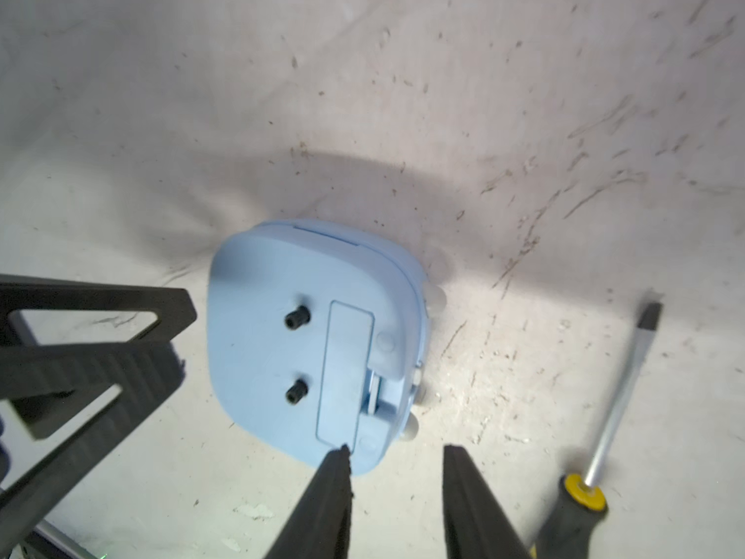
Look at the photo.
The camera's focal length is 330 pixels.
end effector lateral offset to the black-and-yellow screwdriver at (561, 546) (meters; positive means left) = -0.067
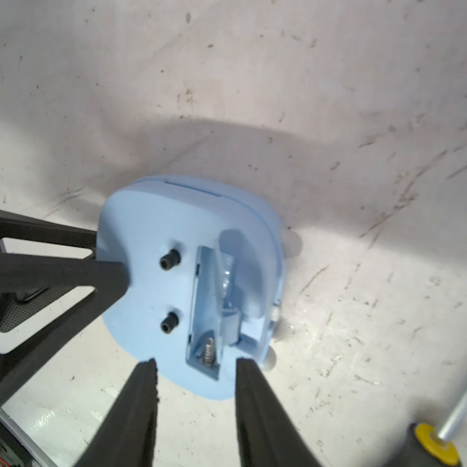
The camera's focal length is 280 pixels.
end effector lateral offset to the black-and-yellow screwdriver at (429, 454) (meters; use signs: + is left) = -0.094
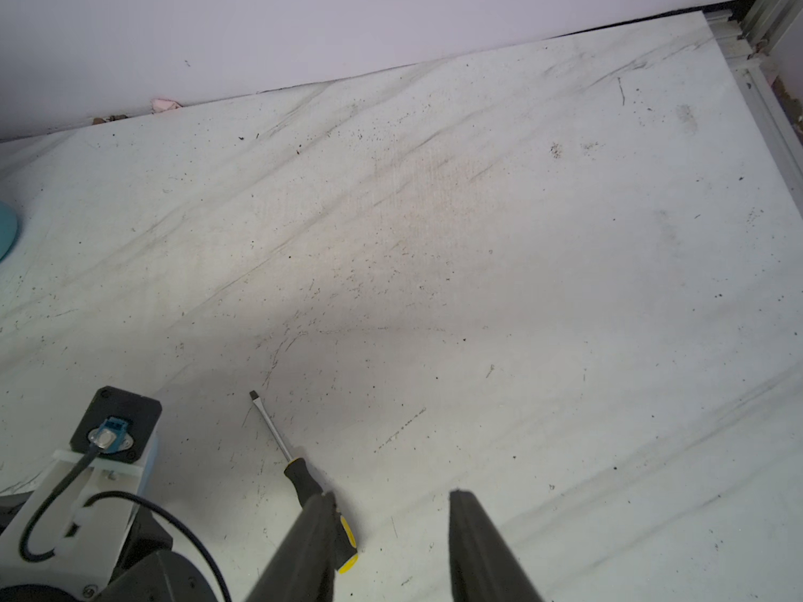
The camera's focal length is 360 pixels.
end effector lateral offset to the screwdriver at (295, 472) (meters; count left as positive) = +0.075
